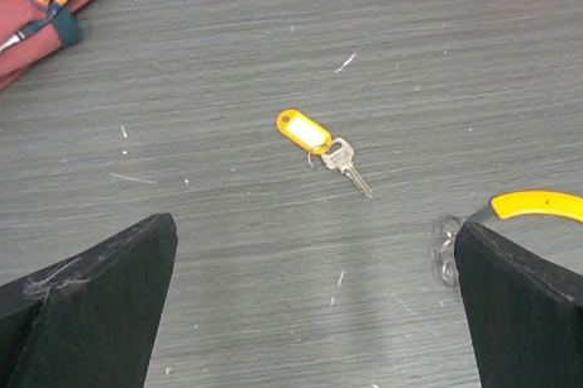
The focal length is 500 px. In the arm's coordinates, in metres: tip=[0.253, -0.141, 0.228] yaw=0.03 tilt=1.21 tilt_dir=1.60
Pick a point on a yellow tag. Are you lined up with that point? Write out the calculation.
Yellow tag: at (294, 124)
Spot straight below the gripper: (316, 296)
Gap right in the image ≈ -0.018 m
Gap up in the image ≈ 0.129 m
Image right, in the arm's axes = (cos(yaw), sin(yaw)) = (cos(0.03), sin(0.03)) = (1.000, 0.030)
Image up, in the arm's axes = (-sin(yaw), cos(yaw)) = (-0.030, 1.000)
Move = gap right * image right + gap up * image up = -0.018 * (1.000, 0.030) + 0.129 * (-0.030, 1.000) = (-0.022, 0.128) m
Target = tip + move = (0.253, -0.141) + (-0.022, 0.128) = (0.231, -0.013) m
Distance to move = sqrt((-0.022)^2 + 0.128^2) = 0.130 m
Lined up (within 0.02 m)? 0.130 >= 0.02, so no
